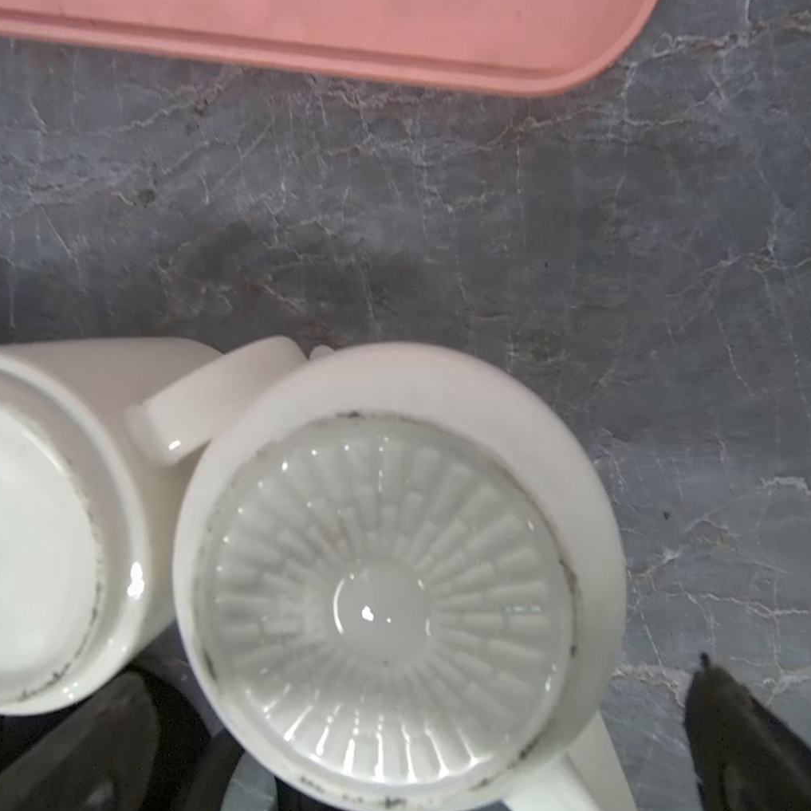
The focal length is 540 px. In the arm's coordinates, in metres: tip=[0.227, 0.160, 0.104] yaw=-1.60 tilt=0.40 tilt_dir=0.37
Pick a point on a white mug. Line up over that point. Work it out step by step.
White mug: at (400, 566)
Where the gripper would land: (412, 708)
Gap right in the picture ~ -0.001 m
Gap up in the picture ~ 0.025 m
Picture right, in the arm's axes = (cos(yaw), sin(yaw)) = (cos(-1.60), sin(-1.60)) = (-0.029, -1.000)
Picture up, in the arm's axes = (-sin(yaw), cos(yaw)) = (1.000, -0.029)
Move = gap right * picture right + gap up * picture up = -0.001 * (-0.029, -1.000) + 0.025 * (1.000, -0.029) = (0.025, 0.000) m
Goal = tip + move = (0.227, 0.160) + (0.025, 0.000) = (0.252, 0.160) m
Length of the move = sqrt(0.025**2 + 0.000**2) = 0.025 m
Already lined up (within 0.02 m)? 0.025 >= 0.02, so no
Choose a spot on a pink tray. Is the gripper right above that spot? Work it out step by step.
Pink tray: at (464, 14)
Where the gripper would land: (412, 708)
Gap right in the picture ~ 0.003 m
Gap up in the picture ~ 0.153 m
Picture right, in the arm's axes = (cos(yaw), sin(yaw)) = (cos(-1.60), sin(-1.60)) = (-0.029, -1.000)
Picture up, in the arm's axes = (-sin(yaw), cos(yaw)) = (1.000, -0.029)
Move = gap right * picture right + gap up * picture up = 0.003 * (-0.029, -1.000) + 0.153 * (1.000, -0.029) = (0.153, -0.007) m
Goal = tip + move = (0.227, 0.160) + (0.153, -0.007) = (0.380, 0.153) m
Length of the move = sqrt(0.153**2 + (-0.007)**2) = 0.153 m
Lined up (within 0.02 m)? 0.153 >= 0.02, so no
